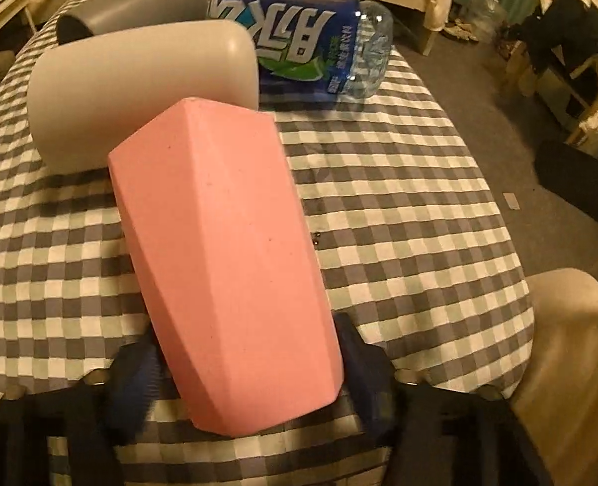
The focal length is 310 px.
- Please report the distance between the lens and the checkered table @ (387,207). [cm]
- 16.1 cm
- Tell me if the white cup @ (143,93) is nearer to the camera than 5.3 cm. Answer yes or no.
- no
- the depth at the point at (198,171) (cm)?
- 7.8 cm
- Please compare the point at (79,311) and the blue-labelled plastic bottle @ (302,43) and say which is nearer to the camera.
- the point at (79,311)
- I'm trying to tell which is farther from the camera, the grey cup @ (148,6) or the pink faceted cup @ (223,267).
- the grey cup
- checking depth order, the point at (289,378) or the point at (276,132) nearer the camera?
- the point at (289,378)
